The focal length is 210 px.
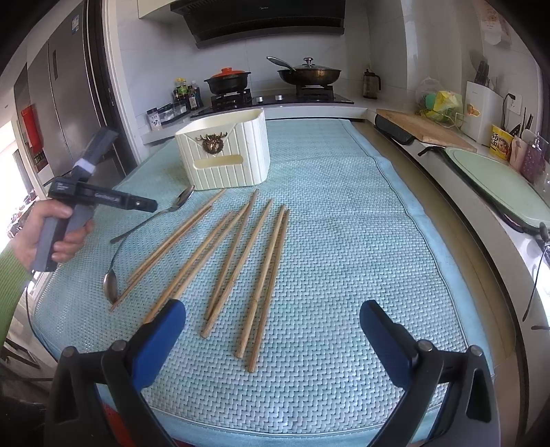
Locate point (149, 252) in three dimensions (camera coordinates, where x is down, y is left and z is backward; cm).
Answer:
(2.3, 19.3, -29.4)

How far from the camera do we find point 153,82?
803mm

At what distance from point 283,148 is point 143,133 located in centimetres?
78.7

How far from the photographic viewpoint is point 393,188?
0.35 meters

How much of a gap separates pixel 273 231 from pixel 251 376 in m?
0.19

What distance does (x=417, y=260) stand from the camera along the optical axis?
9.03 inches

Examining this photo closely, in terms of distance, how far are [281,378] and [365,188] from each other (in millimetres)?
335

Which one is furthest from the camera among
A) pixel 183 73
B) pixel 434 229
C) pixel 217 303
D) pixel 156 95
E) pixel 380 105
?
pixel 183 73

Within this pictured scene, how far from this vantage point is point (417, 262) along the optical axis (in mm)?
227

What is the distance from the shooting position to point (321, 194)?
0.35 meters

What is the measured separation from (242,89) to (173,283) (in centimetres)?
108.3

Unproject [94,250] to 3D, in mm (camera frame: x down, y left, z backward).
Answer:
(26, 360, -316)

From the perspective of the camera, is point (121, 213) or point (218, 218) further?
point (121, 213)

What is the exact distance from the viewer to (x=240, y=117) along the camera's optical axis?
0.41m

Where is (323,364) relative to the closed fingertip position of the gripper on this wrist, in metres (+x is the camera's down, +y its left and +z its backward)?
(0.077, -0.045, -0.033)

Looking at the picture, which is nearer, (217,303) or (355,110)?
(217,303)

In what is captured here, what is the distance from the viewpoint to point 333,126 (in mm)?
653

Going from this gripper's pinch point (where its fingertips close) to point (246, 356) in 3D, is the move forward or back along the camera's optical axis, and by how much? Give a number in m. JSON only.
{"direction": "forward", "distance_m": 0.046}

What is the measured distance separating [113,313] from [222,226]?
21.1 cm

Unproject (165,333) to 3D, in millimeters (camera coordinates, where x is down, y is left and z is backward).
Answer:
(44, 49, -81)

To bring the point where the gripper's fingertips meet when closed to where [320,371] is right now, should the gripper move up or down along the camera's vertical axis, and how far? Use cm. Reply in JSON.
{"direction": "down", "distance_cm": 8.2}

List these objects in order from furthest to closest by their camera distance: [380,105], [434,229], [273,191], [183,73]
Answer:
[183,73] → [380,105] → [273,191] → [434,229]

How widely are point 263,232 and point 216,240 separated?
6.7cm

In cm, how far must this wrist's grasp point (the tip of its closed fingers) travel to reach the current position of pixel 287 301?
9.4

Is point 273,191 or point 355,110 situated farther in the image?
point 355,110

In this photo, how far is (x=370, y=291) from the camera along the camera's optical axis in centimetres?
21.1

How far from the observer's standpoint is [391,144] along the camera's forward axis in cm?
52.7
